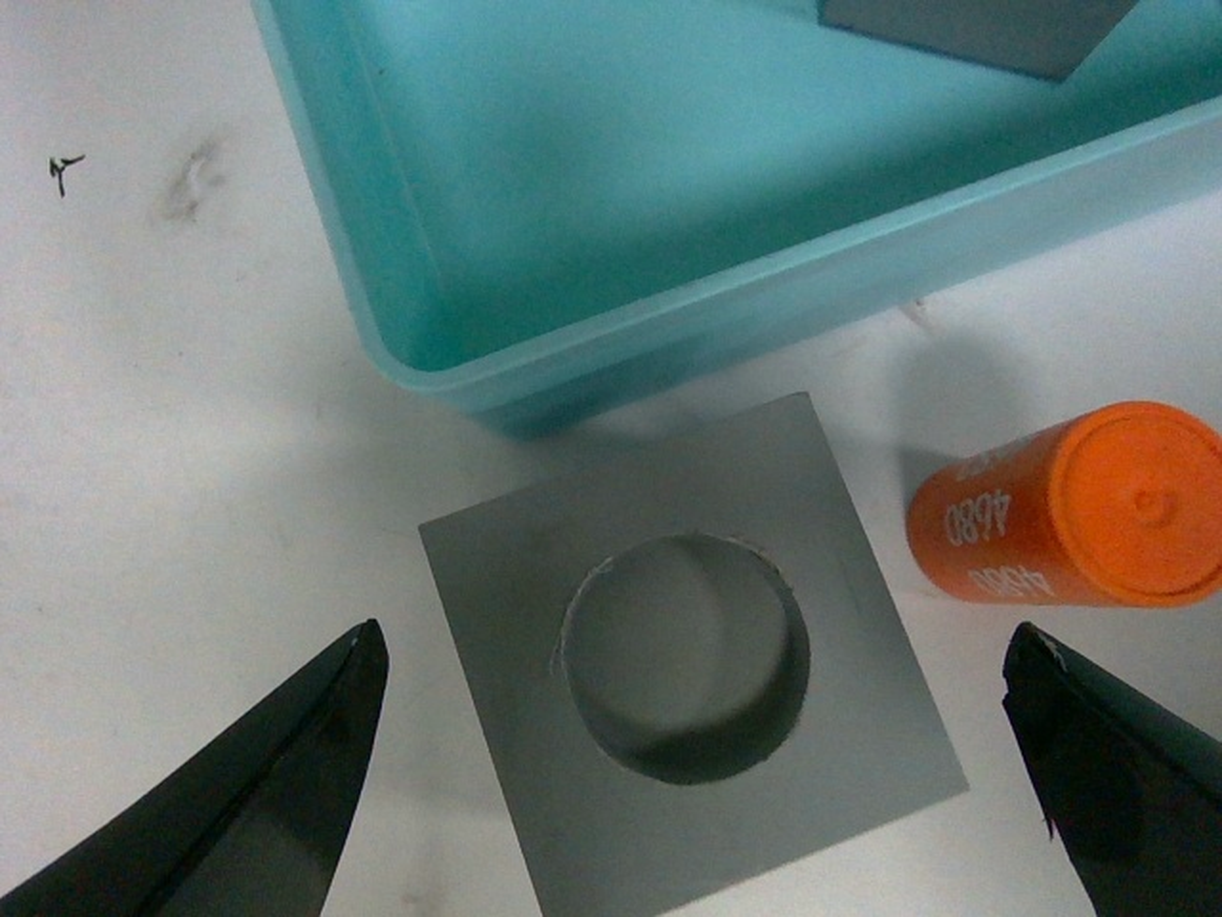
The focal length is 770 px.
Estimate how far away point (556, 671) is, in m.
0.153
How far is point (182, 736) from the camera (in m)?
0.227
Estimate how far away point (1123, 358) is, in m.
0.241
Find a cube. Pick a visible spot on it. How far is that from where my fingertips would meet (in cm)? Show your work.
Where the fingertips would meet: pixel (677, 631), depth ≈ 10.2 cm
Cube: pixel (688, 661), depth ≈ 16.6 cm
Ahead = object depth − fingertip depth = 16.6 − 10.2 = 6.4 cm
Right of the fingertips ≈ 0.8 cm
Down from the fingertips ≈ 2.0 cm
Distance = √(ahead² + right² + down²) = √(6.4² + 0.8² + 2.0²) = 6.8 cm
